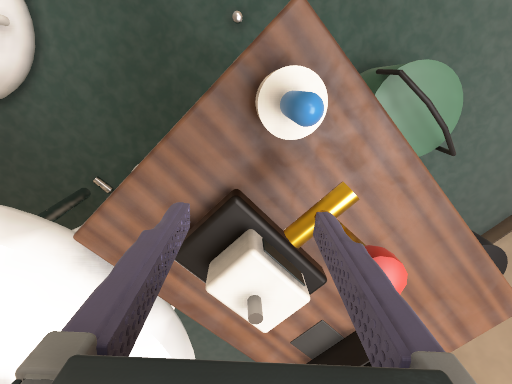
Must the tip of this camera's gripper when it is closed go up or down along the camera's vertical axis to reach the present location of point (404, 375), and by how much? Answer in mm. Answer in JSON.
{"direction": "down", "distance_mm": 22}

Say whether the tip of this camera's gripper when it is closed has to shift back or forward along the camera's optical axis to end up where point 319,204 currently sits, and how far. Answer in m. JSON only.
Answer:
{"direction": "forward", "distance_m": 0.067}

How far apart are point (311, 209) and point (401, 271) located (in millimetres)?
108

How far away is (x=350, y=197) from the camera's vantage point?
8.83 inches

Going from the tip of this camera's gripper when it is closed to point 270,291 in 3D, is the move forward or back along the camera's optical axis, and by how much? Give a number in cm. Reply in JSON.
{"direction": "forward", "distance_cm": 12.3}

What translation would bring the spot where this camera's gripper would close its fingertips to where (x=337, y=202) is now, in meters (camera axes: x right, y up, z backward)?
(0.072, 0.008, -0.059)

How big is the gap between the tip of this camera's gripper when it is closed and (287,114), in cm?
10.7

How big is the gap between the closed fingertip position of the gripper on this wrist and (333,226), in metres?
0.050

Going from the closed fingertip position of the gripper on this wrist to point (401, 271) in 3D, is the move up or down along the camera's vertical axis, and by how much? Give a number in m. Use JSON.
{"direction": "down", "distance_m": 0.023}

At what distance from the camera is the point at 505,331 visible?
3.596 ft

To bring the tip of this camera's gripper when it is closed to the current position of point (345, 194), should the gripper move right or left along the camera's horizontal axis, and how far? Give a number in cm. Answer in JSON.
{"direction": "right", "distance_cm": 7.8}

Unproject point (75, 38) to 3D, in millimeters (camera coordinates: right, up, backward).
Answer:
(-673, 572, -985)

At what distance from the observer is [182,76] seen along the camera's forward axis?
105.2 cm

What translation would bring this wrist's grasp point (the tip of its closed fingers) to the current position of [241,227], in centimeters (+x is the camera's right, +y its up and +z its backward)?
(-1.5, -2.5, -14.8)

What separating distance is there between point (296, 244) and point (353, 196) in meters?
0.065

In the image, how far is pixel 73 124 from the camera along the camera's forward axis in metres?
1.097

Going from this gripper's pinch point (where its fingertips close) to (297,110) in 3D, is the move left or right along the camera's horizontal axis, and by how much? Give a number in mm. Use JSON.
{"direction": "right", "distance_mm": 33}

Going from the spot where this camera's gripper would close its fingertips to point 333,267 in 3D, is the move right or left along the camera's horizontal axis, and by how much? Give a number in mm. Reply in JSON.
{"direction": "right", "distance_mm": 40}

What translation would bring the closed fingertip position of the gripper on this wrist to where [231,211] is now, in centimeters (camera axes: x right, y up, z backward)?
(-2.7, -0.5, -13.9)
